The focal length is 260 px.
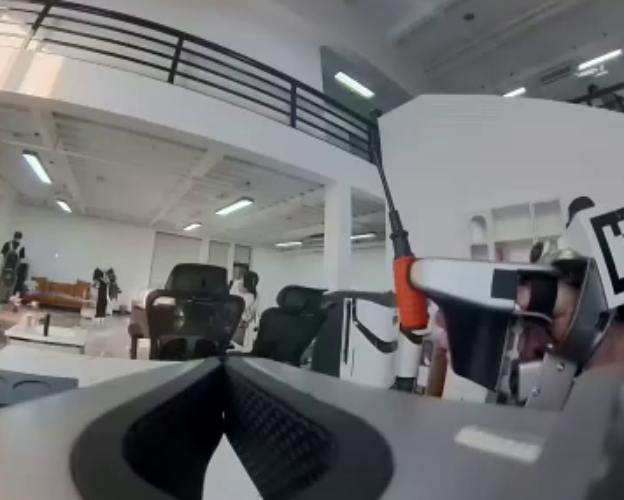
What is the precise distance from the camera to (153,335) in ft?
3.71

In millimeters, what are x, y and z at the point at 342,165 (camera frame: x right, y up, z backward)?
(424, 1073, -3412)

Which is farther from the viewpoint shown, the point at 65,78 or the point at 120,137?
the point at 120,137

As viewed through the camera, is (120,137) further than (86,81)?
Yes

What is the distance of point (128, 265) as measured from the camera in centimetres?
513.1

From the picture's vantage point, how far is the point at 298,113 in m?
3.29

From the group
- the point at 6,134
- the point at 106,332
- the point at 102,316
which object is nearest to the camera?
the point at 6,134

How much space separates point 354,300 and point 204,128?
2110 mm

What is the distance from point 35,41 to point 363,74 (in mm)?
5217

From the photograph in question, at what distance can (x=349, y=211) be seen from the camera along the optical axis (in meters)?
3.47

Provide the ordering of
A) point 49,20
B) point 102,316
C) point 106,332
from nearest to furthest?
point 49,20 < point 106,332 < point 102,316

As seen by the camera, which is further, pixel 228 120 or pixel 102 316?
pixel 102 316

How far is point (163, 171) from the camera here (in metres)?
3.37

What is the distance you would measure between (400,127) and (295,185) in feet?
6.15

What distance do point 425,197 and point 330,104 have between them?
1.85 m

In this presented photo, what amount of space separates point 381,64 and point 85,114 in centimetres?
501.4

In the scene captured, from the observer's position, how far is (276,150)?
8.895ft

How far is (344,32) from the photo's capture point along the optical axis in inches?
153.93

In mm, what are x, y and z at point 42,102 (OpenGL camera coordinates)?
(-2126, 1249, -1230)

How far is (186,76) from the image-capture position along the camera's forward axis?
7.252 feet

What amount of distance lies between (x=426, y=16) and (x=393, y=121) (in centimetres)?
232.4

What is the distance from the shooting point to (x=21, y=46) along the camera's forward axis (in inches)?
40.70

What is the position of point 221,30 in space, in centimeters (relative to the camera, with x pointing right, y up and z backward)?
(-97.0, 285.2, -263.7)
